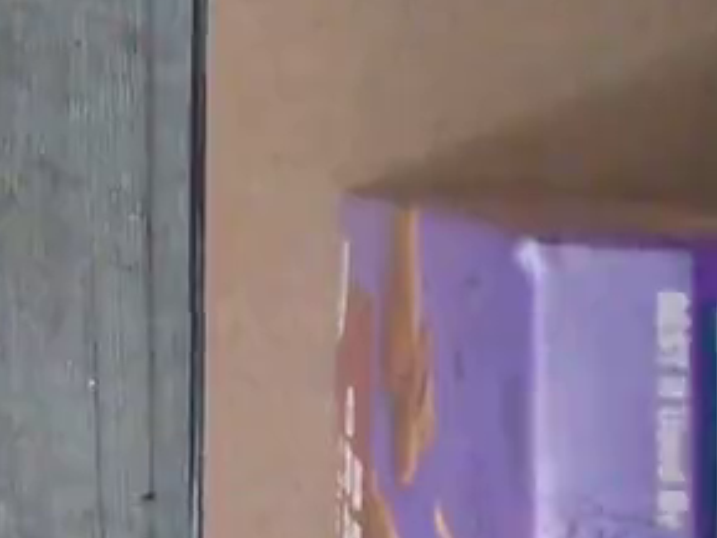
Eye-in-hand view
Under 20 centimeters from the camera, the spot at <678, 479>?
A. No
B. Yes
B

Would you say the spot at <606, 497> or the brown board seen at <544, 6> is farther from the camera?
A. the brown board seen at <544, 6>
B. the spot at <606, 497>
A

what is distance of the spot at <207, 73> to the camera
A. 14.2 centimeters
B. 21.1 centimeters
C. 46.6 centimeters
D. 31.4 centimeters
D

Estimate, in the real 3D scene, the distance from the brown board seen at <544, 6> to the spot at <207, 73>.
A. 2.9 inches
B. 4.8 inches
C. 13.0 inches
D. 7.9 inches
A

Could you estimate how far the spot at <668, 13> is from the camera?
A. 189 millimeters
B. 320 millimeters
B

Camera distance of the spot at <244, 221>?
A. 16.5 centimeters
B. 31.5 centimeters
B

